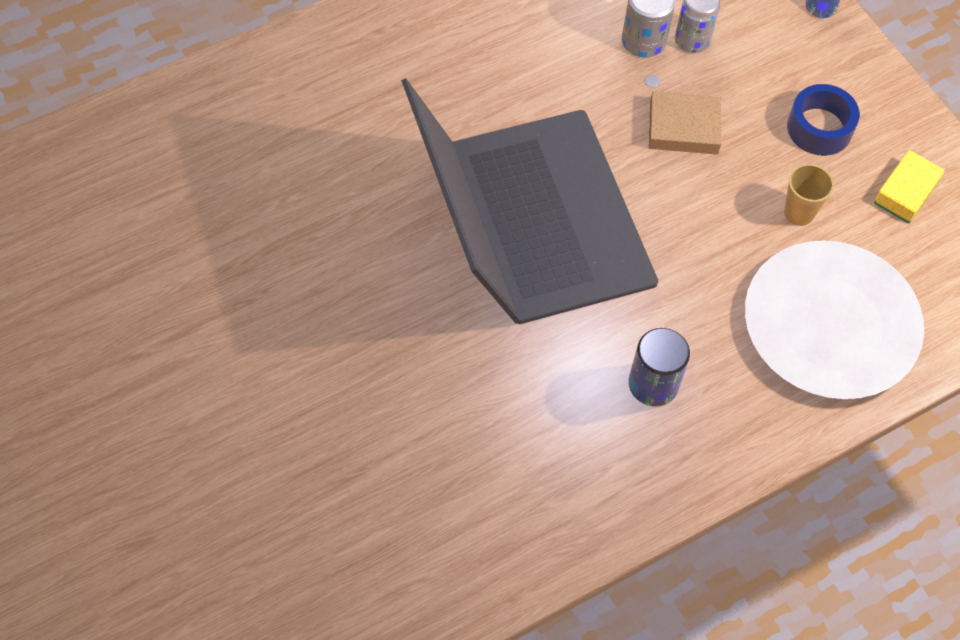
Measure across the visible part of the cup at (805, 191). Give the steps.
True span ≈ 9.3 cm
Edge pixels: (787, 219), (821, 167)
Apparent span = √((821 - 787)² + (219 - 167)²) = 62 px
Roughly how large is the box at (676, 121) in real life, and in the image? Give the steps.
True span ≈ 11.1 cm
Edge pixels: (649, 120), (720, 125)
Apparent span = √((720 - 649)² + (125 - 120)²) = 71 px
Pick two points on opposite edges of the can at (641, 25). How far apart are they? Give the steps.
True span ≈ 7.1 cm
Edge pixels: (624, 22), (668, 30)
Apparent span = √((668 - 624)² + (30 - 22)²) = 45 px
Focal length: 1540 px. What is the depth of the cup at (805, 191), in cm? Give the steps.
Depth = focal length · true span / apparent span = 1540 · 9.3 / 62 = 231.0 cm
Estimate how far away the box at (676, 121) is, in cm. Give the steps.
Depth = focal length · true span / apparent span = 1540 · 11.1 / 71 = 240.8 cm
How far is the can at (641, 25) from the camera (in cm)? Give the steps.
Depth = focal length · true span / apparent span = 1540 · 7.1 / 45 = 243.0 cm
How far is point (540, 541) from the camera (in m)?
2.112
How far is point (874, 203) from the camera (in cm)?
238.8
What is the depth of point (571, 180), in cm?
237.7
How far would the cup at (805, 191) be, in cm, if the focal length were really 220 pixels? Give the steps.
Depth = focal length · true span / apparent span = 220 · 9.3 / 62 = 33.0 cm
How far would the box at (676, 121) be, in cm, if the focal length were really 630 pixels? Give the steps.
Depth = focal length · true span / apparent span = 630 · 11.1 / 71 = 98.5 cm
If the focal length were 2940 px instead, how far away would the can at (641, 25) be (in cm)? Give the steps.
Depth = focal length · true span / apparent span = 2940 · 7.1 / 45 = 463.9 cm
